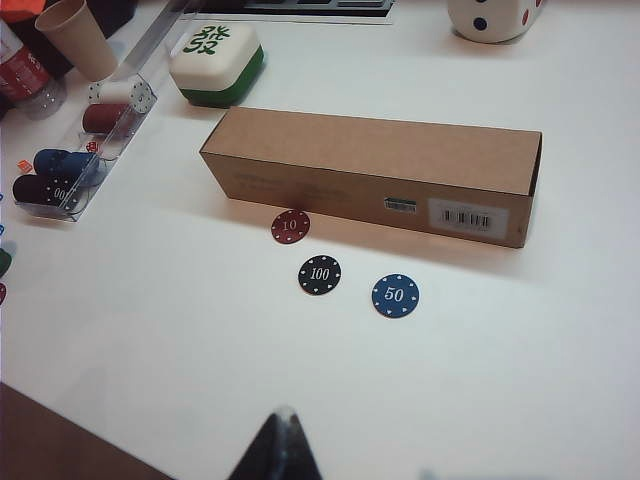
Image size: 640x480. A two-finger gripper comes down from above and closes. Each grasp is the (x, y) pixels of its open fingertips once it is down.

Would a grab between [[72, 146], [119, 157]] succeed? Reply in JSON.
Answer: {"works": true}

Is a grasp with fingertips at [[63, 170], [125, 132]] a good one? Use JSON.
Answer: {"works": false, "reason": "too_narrow"}

